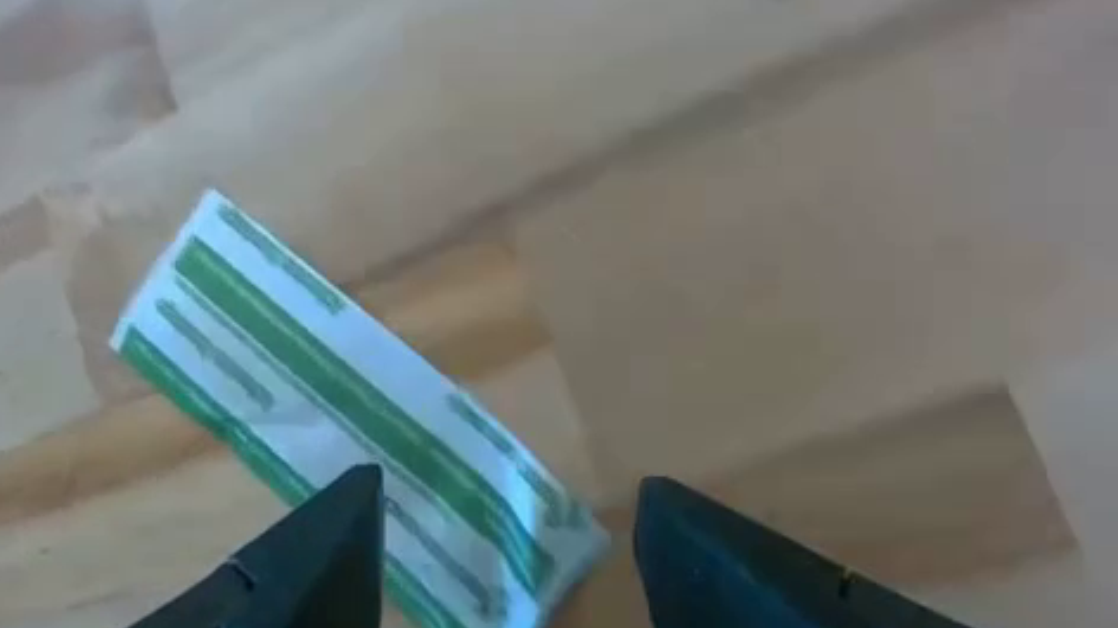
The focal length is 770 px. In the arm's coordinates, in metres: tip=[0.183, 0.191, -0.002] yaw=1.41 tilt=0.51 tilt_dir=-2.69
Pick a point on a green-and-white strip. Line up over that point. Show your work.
Green-and-white strip: at (358, 439)
Going straight down, the gripper lands at: (520, 504)
Offset right in the picture ≈ -0.026 m
Offset up in the picture ≈ 0.009 m
Picture right, in the arm's axes = (cos(yaw), sin(yaw)) = (cos(1.41), sin(1.41)) = (0.160, 0.987)
Picture up, in the arm's axes = (-sin(yaw), cos(yaw)) = (-0.987, 0.160)
Move = offset right * picture right + offset up * picture up = -0.026 * (0.160, 0.987) + 0.009 * (-0.987, 0.160) = (-0.013, -0.024) m
Goal = tip + move = (0.183, 0.191) + (-0.013, -0.024) = (0.170, 0.167) m
Length of the move = sqrt((-0.013)^2 + (-0.024)^2) = 0.027 m
Lined up to begin with (within 0.02 m)? 0.027 >= 0.02, so no
